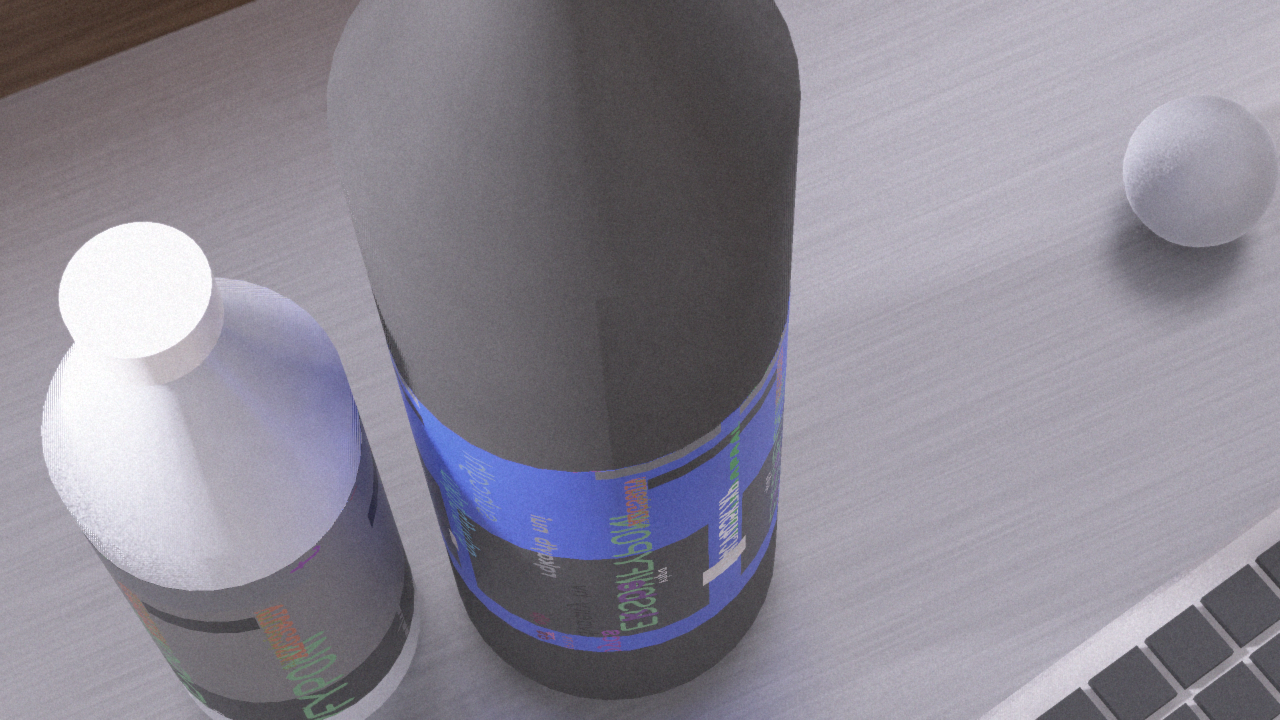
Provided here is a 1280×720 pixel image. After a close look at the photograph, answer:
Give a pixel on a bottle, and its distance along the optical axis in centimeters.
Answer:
[227,483], 50.1 centimeters

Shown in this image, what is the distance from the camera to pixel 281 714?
61.0 centimetres

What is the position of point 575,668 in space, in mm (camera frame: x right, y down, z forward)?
(-16, 79, 615)

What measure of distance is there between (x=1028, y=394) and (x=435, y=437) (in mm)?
217

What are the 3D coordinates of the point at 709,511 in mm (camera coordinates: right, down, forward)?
(16, 34, 538)

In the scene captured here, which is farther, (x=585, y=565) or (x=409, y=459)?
(x=409, y=459)

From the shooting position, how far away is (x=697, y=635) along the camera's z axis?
60.8 cm

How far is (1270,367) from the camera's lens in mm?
672

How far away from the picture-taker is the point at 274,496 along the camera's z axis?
50.8 cm

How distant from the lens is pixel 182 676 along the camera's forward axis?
60.8cm

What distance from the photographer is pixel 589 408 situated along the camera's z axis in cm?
46.8

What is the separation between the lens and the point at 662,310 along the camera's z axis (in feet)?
1.437

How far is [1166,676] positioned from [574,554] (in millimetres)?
174

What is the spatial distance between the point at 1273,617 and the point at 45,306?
1.154 ft

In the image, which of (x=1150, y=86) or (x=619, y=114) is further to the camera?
(x=1150, y=86)

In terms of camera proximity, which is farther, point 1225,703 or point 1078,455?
point 1078,455

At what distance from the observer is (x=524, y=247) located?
0.420 meters

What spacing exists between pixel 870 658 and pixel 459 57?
285 millimetres
